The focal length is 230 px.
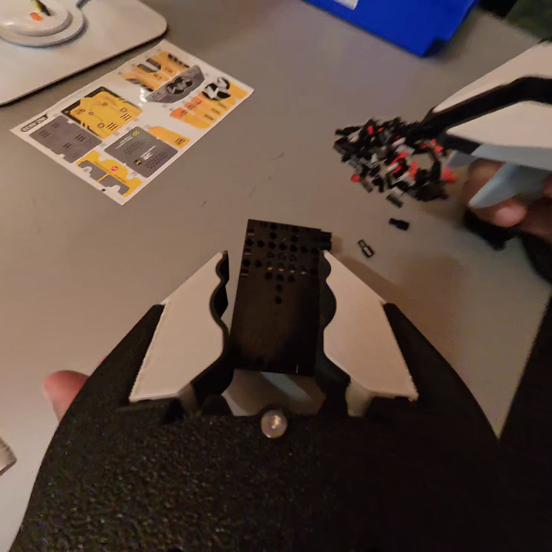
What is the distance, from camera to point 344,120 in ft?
0.843

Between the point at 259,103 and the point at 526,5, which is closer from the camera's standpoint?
the point at 259,103

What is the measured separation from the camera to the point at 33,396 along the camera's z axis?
14.2 cm

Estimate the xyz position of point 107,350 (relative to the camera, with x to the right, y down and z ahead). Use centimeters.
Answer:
(-11.2, 5.0, 15.4)

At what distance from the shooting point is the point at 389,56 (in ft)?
1.015

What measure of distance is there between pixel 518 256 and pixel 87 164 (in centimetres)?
39.9

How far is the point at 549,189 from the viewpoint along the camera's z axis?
0.122m

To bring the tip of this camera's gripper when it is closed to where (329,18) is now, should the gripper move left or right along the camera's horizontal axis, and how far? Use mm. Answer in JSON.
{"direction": "right", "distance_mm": 75}

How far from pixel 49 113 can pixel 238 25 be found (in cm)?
25.0

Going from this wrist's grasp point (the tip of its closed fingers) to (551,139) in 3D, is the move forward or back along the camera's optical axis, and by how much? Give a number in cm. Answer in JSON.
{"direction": "back", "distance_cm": 6.3}

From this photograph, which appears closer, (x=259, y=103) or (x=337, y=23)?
(x=259, y=103)

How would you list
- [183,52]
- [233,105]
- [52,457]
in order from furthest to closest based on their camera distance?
[183,52] > [233,105] > [52,457]

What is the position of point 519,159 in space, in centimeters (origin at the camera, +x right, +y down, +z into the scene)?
(10.2, -4.9, 9.7)

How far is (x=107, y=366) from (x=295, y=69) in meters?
0.355

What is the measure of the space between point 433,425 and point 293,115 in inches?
11.33

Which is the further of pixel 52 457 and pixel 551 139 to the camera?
pixel 551 139

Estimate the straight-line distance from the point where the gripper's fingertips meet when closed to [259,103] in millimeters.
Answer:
202

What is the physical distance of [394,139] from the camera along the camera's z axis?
24.8 cm

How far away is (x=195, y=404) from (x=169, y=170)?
0.208 meters

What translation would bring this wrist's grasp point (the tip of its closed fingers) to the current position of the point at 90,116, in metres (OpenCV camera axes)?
(-0.177, -0.139, 0.069)

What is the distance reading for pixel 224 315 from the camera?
171 mm

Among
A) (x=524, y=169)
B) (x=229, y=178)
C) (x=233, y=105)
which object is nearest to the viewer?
(x=524, y=169)

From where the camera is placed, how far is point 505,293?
0.658 ft

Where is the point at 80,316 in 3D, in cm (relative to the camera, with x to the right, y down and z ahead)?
(-13.5, 2.8, 16.0)

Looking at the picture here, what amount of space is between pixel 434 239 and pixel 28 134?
37.8cm

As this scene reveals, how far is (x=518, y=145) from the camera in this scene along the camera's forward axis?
92mm

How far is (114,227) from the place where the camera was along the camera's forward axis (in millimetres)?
185
